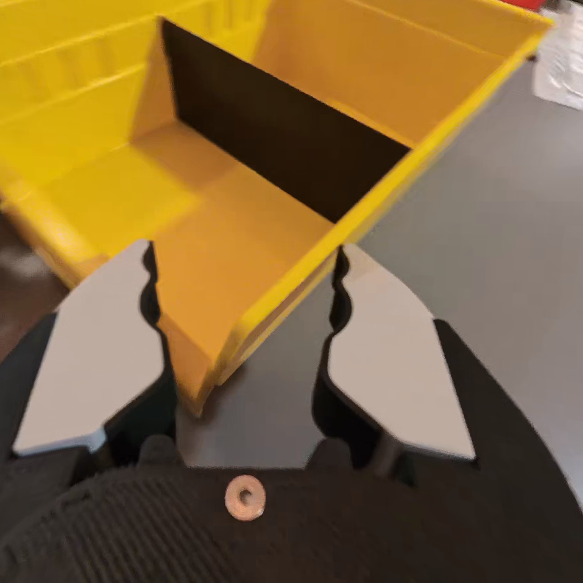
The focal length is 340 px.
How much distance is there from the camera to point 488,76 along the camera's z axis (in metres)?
0.239

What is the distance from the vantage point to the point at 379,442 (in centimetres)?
7.0

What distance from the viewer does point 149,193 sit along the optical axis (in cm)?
22.3

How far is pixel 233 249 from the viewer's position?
21.2 cm

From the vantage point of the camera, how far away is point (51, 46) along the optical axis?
0.548 ft

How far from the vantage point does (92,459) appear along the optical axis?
0.198 ft

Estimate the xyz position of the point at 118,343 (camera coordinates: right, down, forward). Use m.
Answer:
(-0.042, 0.012, 0.077)

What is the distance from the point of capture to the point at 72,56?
178 millimetres

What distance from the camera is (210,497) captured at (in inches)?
2.05

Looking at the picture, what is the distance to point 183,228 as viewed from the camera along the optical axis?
0.213m

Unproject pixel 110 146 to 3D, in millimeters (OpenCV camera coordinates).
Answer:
(-138, -110, 232)

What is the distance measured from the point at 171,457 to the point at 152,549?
1.4 centimetres

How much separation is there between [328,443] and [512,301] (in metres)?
0.217

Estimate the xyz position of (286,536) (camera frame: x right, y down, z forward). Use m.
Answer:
(-0.001, 0.033, 0.050)

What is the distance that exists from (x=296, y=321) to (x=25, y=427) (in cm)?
15.1
